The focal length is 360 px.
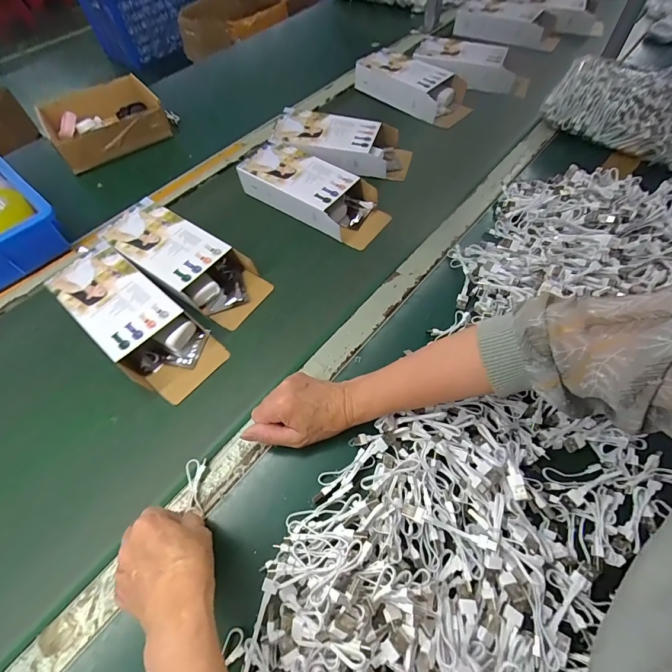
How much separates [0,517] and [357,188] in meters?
0.64

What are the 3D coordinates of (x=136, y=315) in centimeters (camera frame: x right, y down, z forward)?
(-25.1, -2.6, 45.3)

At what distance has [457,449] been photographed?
0.37m

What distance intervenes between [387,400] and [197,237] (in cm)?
35.9

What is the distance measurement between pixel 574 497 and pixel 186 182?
74.0 cm

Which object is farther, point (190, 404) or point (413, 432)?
point (190, 404)

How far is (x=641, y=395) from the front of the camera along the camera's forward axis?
0.23 metres

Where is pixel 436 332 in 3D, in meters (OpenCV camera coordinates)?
(0.130, -0.005, 0.465)

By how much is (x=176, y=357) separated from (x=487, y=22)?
108.1 cm

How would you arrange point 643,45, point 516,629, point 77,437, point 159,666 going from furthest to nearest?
point 643,45 > point 77,437 > point 516,629 > point 159,666

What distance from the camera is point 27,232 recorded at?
0.52m

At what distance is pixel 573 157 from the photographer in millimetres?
663

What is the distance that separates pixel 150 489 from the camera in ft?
1.57

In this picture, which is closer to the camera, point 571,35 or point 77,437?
point 77,437

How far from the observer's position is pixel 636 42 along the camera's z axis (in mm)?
870

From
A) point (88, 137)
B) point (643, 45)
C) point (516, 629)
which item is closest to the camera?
point (516, 629)

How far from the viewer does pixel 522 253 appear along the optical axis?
0.47 m

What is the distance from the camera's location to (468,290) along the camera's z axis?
19.44 inches

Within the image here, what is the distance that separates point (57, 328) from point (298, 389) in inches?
14.41

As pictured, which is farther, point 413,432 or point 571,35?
point 571,35

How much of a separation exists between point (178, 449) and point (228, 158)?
1.747 feet

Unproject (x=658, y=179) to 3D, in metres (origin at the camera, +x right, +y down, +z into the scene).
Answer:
(0.547, -0.265, 0.612)

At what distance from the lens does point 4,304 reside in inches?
20.77
